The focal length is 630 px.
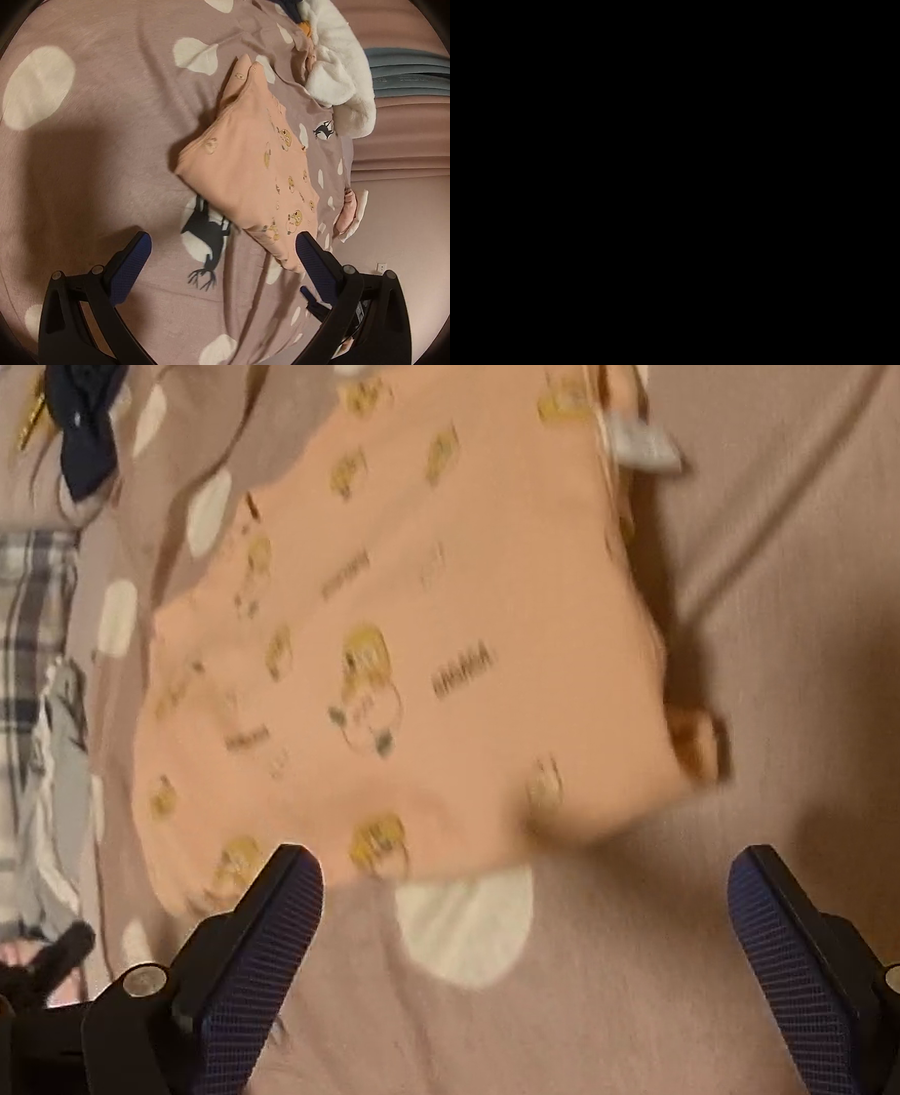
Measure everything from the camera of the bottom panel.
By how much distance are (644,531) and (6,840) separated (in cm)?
79.7

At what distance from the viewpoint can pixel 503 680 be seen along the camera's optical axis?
180mm

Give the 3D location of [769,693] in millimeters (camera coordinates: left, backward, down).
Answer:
(-81, -147, -9)

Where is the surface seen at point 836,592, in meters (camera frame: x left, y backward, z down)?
(-0.096, -0.135, -0.034)

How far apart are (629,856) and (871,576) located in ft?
0.324

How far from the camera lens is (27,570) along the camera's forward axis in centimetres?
74.2

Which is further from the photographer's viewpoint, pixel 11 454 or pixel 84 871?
pixel 11 454

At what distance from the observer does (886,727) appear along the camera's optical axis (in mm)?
124

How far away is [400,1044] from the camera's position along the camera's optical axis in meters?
0.217

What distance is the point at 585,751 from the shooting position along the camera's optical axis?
0.159 metres

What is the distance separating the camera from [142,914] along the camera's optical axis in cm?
43.4

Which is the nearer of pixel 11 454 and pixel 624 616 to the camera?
pixel 624 616

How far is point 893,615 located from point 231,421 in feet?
1.495

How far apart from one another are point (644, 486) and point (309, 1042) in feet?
0.858

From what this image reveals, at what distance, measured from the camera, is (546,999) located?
0.177 meters

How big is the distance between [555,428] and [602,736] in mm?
90

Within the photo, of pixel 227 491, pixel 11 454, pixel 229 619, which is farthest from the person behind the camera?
pixel 11 454

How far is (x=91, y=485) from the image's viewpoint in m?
0.631

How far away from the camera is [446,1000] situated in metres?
0.204

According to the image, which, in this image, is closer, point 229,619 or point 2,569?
point 229,619

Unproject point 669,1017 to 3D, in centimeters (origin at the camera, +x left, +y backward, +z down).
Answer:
(-5.7, -15.1, 7.9)

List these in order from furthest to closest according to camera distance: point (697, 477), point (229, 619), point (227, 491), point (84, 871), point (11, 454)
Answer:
point (11, 454) → point (84, 871) → point (227, 491) → point (229, 619) → point (697, 477)

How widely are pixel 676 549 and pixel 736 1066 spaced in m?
0.145
